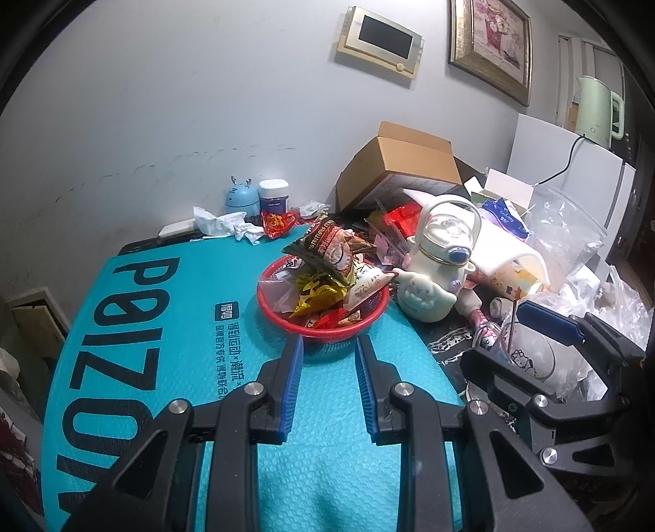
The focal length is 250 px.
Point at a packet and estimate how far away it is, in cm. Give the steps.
Pixel: (328, 248)
Endpoints: (316, 268), (343, 228)
Apparent size = sqrt((343 - 316)**2 + (268 - 228)**2) = 48 px
Real size ~ 5.6 cm
Distance from the camera = focal length * real size / apparent size = 250 * 5.6 / 48 = 29.2 cm
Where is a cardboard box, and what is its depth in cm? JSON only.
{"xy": [403, 157], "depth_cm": 46.1}
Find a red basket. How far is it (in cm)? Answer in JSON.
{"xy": [371, 309], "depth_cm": 32.9}
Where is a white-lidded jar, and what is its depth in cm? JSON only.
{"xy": [274, 191], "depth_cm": 55.1}
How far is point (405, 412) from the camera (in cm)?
6.9
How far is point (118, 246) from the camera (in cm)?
51.8
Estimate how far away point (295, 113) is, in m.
0.507
